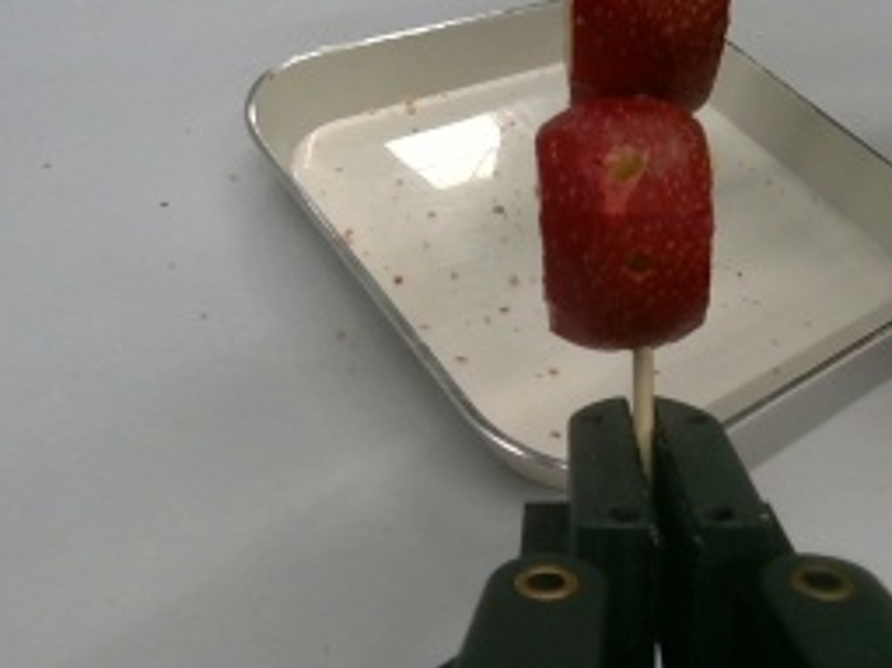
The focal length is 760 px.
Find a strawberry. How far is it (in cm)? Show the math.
Location: (620, 148)
Edges: (624, 99), (624, 347)
Apparent span = 347 − 99 = 248 px
True span ≈ 2.6 cm
Distance = focal length × true span ÷ apparent span = 760 × 2.6 ÷ 248 = 8.0 cm
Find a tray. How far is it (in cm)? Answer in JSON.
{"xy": [393, 120], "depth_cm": 21.7}
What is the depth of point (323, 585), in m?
0.139
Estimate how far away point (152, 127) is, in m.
0.204
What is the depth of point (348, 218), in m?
0.191
